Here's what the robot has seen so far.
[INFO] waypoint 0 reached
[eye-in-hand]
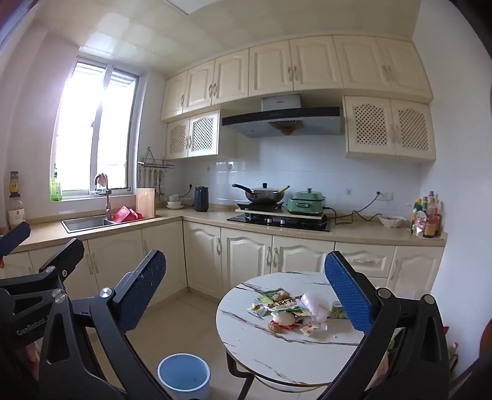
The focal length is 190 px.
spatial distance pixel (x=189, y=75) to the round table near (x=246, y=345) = 2.1 metres.
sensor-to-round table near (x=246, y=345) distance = 0.4 metres.
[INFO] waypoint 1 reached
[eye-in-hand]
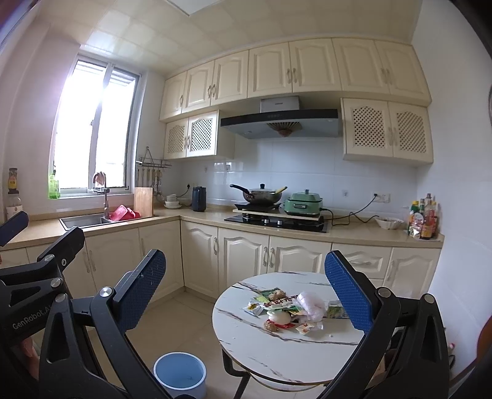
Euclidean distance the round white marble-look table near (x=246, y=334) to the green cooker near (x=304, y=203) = 0.9 metres.
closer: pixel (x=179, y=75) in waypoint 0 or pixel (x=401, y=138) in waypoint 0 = Pixel (x=401, y=138) in waypoint 0.
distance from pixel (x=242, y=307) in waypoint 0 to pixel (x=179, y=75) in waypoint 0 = 2.2 metres.
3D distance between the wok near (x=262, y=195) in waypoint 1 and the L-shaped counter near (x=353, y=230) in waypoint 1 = 0.7 metres.
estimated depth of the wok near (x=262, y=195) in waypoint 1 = 1.4 metres.
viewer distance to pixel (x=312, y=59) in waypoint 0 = 1.1 metres.
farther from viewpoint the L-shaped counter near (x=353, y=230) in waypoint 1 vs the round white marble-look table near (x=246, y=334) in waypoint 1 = The L-shaped counter.
